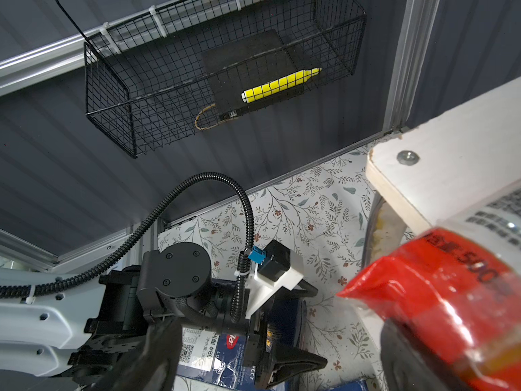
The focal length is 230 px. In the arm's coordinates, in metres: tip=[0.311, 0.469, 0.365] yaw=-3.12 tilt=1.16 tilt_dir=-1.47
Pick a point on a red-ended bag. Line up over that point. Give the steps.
Red-ended bag: at (462, 301)
Where the gripper would land: (281, 333)
Offset right in the picture ≈ 0.059 m
Offset up in the picture ≈ -0.001 m
Picture right, in the arm's axes = (cos(yaw), sin(yaw)) = (cos(-3.12), sin(-3.12)) = (-1.000, -0.022)
Picture up, in the arm's axes = (-sin(yaw), cos(yaw)) = (0.022, -1.000)
Move = offset right × picture right + offset up × picture up = 0.059 × (-1.000, -0.022) + (-0.001) × (0.022, -1.000) = (-0.059, 0.000) m
New position = tip + move = (0.311, 0.469) + (-0.059, 0.000) = (0.252, 0.469) m
Length of the move = √((-0.059)² + 0.000²) = 0.059 m
Already lined up (within 0.02 m)? 0.059 ≥ 0.02, so no
